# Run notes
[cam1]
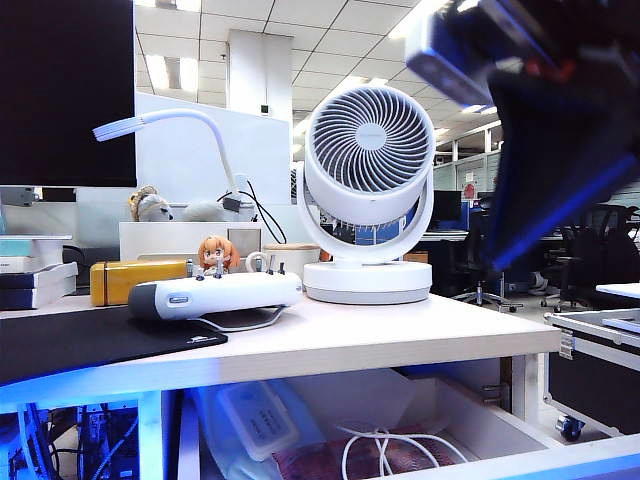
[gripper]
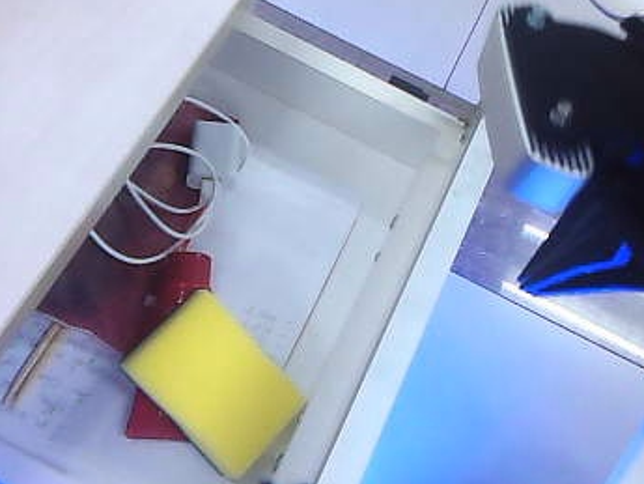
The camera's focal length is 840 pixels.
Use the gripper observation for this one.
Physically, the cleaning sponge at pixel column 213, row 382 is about 4.3 inches in length.
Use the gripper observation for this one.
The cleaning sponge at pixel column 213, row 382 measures 2.7 inches across.
